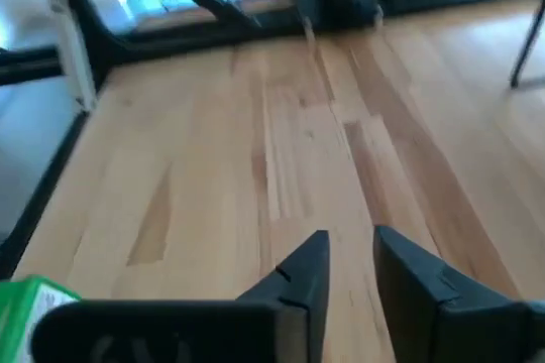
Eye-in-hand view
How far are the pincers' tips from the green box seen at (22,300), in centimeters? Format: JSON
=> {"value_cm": 13.9}
